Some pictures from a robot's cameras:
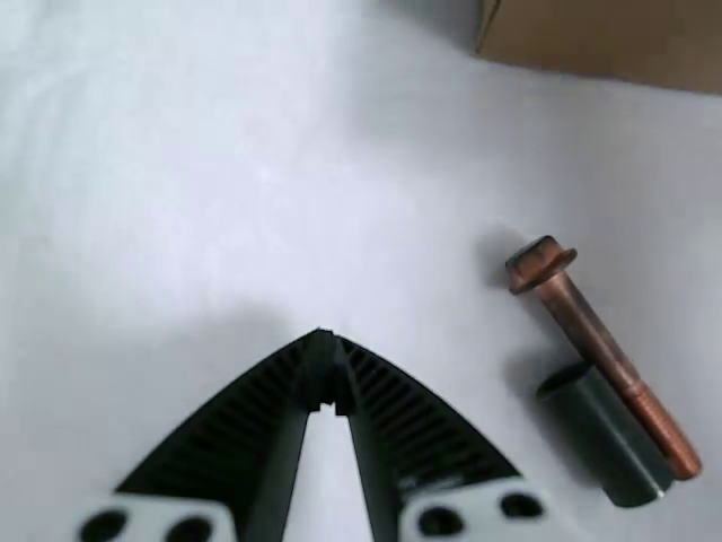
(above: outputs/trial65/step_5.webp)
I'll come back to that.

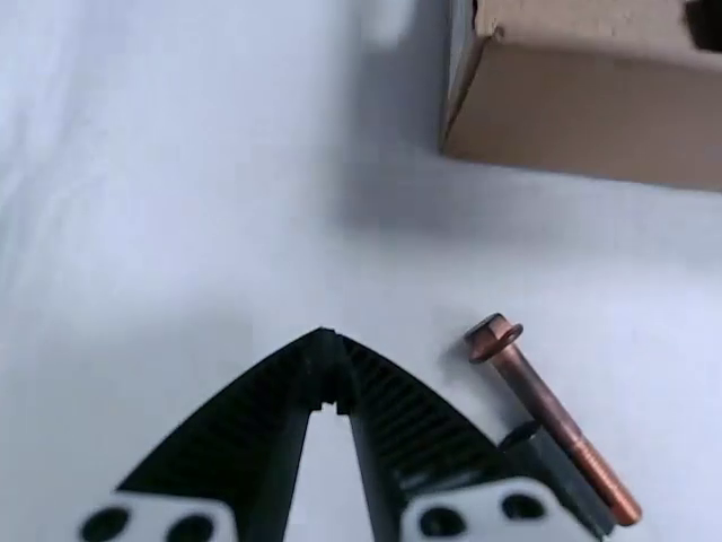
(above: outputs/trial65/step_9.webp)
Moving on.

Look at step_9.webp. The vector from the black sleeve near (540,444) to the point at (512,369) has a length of 2.4 centimeters.
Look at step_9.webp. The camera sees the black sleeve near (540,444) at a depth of 15.7 centimeters.
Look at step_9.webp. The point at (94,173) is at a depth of 19.4 centimeters.
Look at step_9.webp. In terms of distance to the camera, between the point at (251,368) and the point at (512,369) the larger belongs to the point at (512,369).
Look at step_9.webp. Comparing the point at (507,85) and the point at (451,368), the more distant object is the point at (451,368).
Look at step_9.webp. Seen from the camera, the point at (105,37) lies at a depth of 21.6 centimeters.
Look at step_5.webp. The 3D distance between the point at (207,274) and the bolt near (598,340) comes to 11.5 centimeters.
